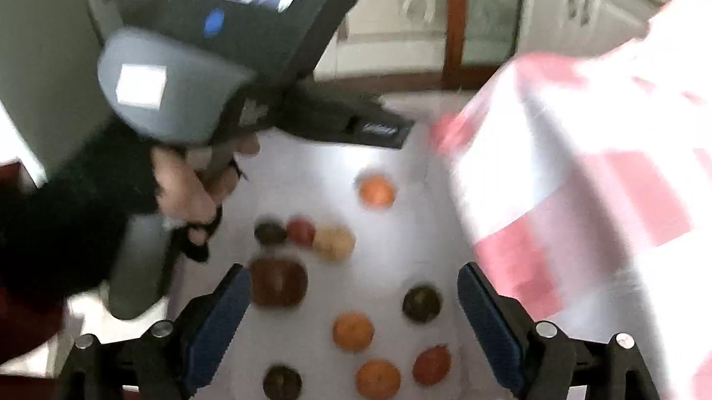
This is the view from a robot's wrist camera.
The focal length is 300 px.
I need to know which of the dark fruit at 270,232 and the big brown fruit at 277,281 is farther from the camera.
I'd go with the dark fruit.
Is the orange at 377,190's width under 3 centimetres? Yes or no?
no
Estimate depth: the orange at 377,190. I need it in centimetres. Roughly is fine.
Roughly 40 centimetres.
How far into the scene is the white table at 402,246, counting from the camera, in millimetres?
I'd say 370 millimetres.
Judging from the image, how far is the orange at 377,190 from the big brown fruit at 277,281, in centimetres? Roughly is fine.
Straight line: 18 centimetres.
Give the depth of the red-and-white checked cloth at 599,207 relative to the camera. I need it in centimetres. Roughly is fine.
It's 12 centimetres away.
